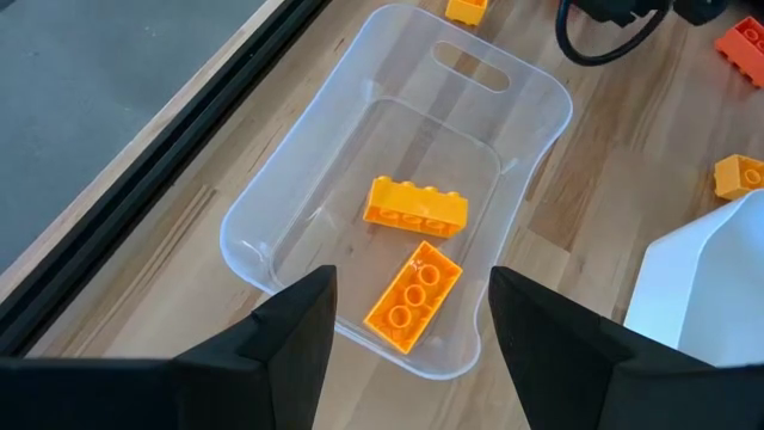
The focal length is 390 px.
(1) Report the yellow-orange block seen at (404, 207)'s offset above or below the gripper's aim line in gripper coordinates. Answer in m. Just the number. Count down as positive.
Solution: 0.024
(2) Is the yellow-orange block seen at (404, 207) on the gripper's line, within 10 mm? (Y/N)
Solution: N
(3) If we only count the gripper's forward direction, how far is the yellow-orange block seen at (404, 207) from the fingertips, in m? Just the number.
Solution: 0.143
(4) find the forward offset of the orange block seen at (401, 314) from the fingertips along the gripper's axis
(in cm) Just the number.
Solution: 10.9
